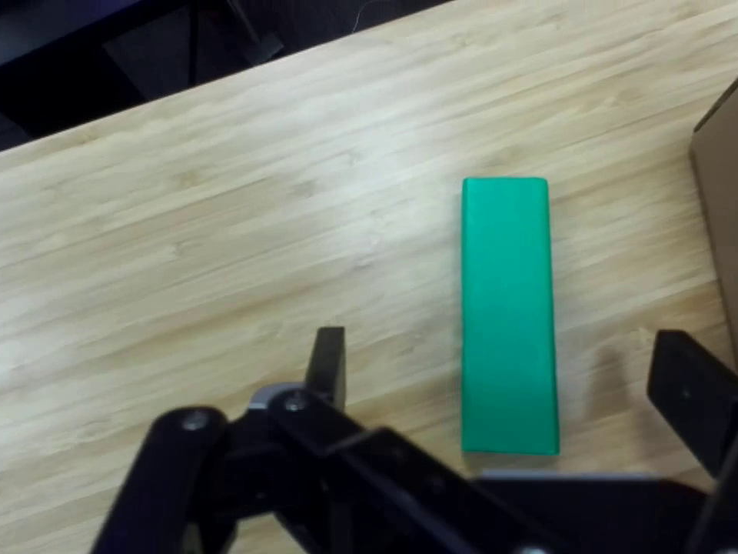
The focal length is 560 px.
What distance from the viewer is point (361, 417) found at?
0.193 m

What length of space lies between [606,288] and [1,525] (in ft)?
0.730

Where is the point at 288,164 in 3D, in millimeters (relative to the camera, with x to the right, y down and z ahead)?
(-31, -43, 218)

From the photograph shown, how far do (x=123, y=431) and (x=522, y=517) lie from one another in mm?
165

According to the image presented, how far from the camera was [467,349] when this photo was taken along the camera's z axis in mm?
178

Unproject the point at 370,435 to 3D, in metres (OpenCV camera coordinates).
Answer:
(0.000, 0.027, 0.097)

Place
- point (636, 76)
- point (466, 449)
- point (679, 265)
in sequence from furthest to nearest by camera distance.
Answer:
point (636, 76) > point (679, 265) > point (466, 449)

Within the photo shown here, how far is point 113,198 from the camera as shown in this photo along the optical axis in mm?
222

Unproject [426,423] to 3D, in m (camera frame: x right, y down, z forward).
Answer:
(0.019, 0.050, 0.190)

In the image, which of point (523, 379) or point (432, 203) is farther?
point (432, 203)

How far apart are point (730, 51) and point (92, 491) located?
0.283 meters

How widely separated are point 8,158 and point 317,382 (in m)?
0.182

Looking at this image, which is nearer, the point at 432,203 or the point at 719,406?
the point at 719,406

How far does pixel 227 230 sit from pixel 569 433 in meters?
0.141

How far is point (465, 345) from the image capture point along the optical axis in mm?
179

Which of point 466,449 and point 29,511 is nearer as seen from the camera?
point 466,449

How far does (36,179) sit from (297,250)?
109 millimetres

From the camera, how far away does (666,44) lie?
21.4 centimetres

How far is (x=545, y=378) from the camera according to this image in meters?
0.172

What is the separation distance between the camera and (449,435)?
0.188 metres

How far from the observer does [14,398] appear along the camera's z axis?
208 mm

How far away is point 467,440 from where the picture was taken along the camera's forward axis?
17.0 centimetres

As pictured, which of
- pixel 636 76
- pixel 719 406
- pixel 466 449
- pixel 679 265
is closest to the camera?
pixel 719 406
